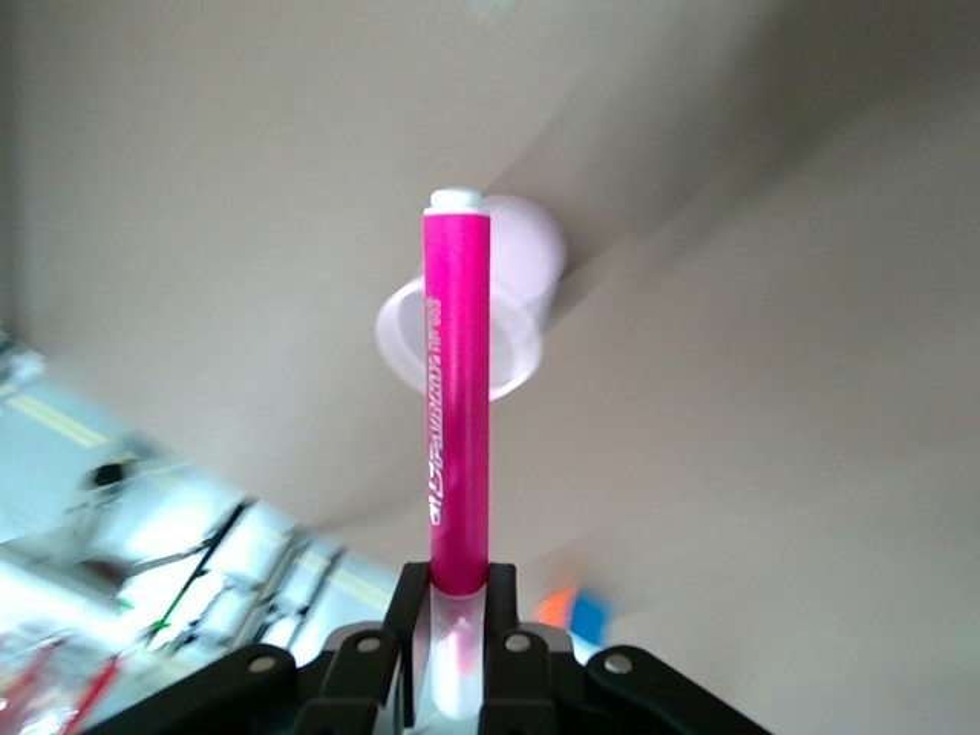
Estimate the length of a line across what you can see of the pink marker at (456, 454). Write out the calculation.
Real size ≈ 1.4 cm
Edge pixels: (427, 454), (487, 454)
Size in the image = 487 - 427 = 60 px
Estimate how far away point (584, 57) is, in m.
0.306
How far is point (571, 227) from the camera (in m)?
0.376
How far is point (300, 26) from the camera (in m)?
0.333
